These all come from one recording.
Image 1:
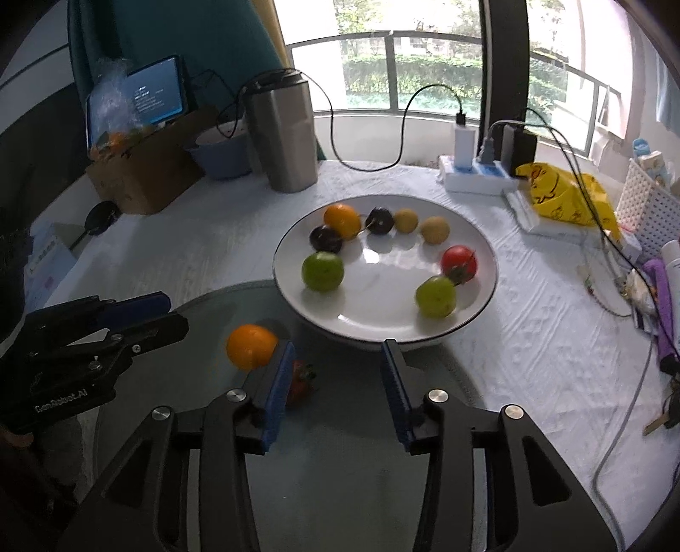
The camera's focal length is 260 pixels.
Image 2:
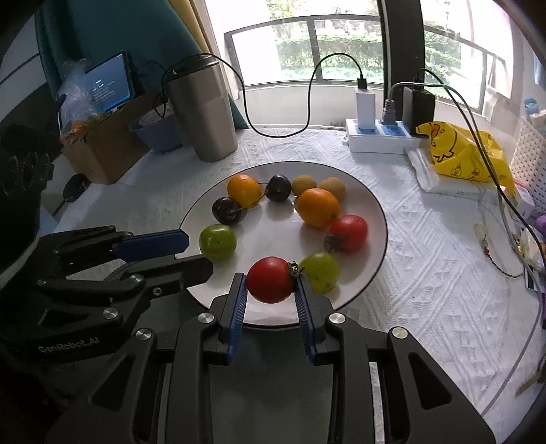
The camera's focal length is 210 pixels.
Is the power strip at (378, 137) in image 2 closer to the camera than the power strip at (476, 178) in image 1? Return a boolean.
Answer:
true
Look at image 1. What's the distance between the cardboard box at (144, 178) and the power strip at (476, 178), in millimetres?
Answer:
501 mm
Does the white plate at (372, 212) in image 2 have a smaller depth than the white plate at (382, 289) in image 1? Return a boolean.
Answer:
true
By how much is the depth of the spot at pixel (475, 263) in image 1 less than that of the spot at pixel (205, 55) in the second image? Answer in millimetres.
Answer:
53 mm
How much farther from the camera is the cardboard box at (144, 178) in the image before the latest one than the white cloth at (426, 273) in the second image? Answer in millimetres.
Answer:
190 mm
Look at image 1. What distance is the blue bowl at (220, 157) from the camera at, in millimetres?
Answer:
362 mm
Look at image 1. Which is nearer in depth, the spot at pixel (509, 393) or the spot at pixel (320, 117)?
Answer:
the spot at pixel (509, 393)
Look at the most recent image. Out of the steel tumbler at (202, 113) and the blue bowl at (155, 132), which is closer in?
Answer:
the steel tumbler
